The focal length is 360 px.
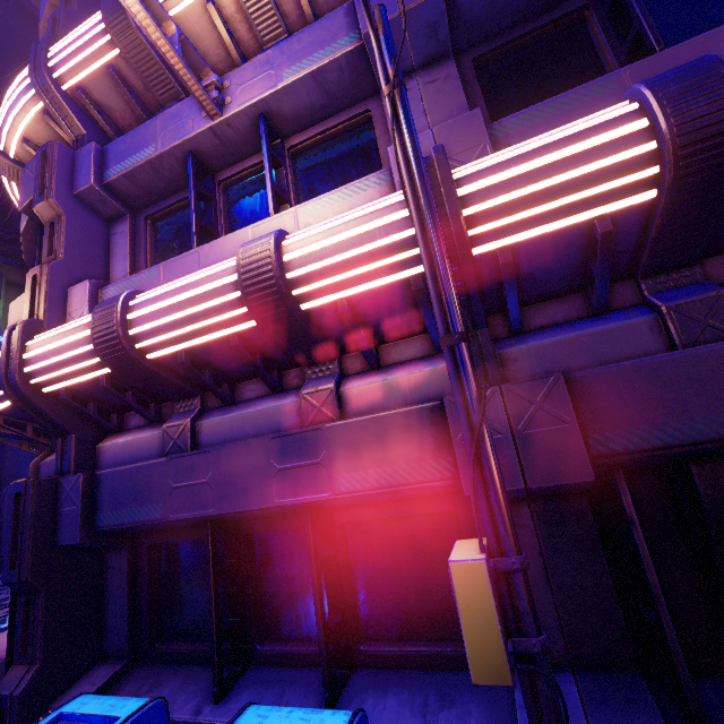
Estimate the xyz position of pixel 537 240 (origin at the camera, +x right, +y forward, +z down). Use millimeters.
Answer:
(1318, 2713, -911)

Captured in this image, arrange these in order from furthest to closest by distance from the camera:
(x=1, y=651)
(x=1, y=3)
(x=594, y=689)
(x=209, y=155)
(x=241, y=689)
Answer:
(x=1, y=3) → (x=1, y=651) → (x=209, y=155) → (x=241, y=689) → (x=594, y=689)

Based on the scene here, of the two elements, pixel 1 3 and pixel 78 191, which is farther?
pixel 1 3

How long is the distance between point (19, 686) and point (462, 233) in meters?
5.86

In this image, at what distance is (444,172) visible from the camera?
8.77 feet

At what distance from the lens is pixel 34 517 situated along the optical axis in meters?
3.93

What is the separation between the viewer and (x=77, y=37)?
17.0ft

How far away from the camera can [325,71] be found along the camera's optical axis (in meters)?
4.23

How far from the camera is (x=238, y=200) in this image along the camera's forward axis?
17.1 ft

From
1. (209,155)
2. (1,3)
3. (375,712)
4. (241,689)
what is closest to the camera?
(375,712)

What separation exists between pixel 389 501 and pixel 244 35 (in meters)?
6.40

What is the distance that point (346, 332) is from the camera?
11.7 feet

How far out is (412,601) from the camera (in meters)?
3.43

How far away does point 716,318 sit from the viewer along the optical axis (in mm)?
2598

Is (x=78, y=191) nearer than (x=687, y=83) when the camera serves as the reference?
No

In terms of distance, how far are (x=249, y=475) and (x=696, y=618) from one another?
3.67 metres

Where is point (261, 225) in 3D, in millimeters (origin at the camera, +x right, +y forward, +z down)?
(-1113, 4023, -1515)

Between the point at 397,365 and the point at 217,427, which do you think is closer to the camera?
the point at 397,365

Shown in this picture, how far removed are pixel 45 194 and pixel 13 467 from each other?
27187mm

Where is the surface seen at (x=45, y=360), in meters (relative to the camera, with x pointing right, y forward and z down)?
(-3.56, 4.07, -0.02)

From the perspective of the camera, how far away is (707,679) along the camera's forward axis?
2506 millimetres

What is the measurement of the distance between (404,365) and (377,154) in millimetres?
2809

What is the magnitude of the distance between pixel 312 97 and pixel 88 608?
662cm
